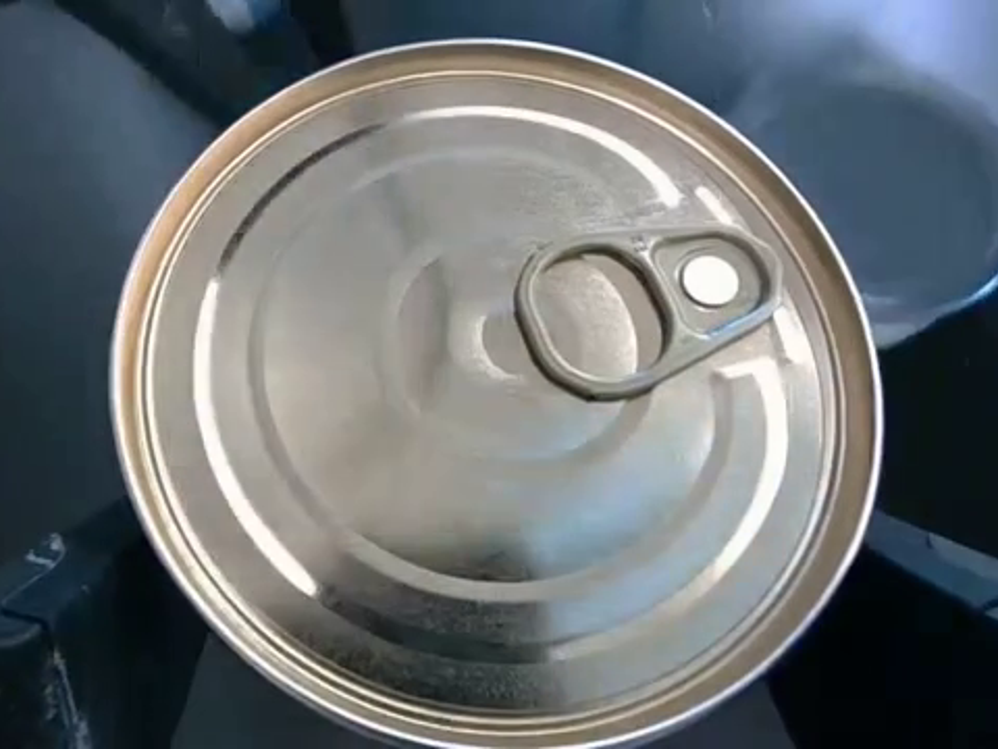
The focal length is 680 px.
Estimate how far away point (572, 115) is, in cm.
9.3
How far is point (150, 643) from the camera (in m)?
0.077
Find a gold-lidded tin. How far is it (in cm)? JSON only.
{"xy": [497, 385], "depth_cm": 7.9}
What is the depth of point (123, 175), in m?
0.261
